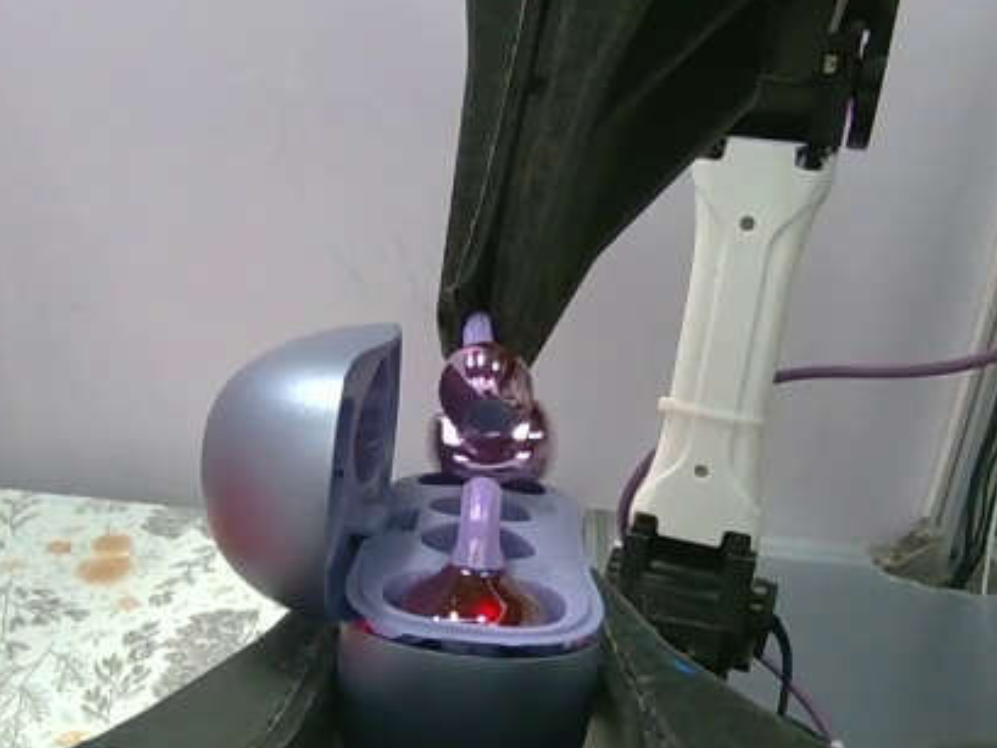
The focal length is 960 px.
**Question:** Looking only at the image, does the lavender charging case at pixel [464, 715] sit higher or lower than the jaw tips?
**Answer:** In the image, the lavender charging case at pixel [464, 715] appears lower than the jaw tips.

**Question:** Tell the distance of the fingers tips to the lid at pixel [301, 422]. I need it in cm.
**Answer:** The lid at pixel [301, 422] is 6.5 centimeters away.

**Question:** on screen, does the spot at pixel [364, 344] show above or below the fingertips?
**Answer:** In the image, the spot at pixel [364, 344] is above the fingertips.

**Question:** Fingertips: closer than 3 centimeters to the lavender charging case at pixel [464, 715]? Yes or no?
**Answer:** no

